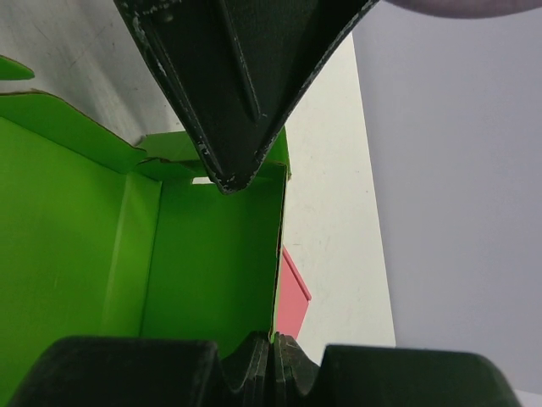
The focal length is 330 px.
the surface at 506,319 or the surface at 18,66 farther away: the surface at 506,319
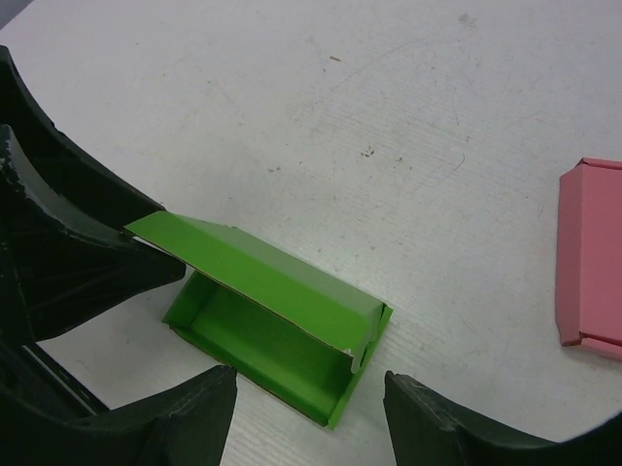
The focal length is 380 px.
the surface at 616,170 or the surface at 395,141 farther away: the surface at 395,141
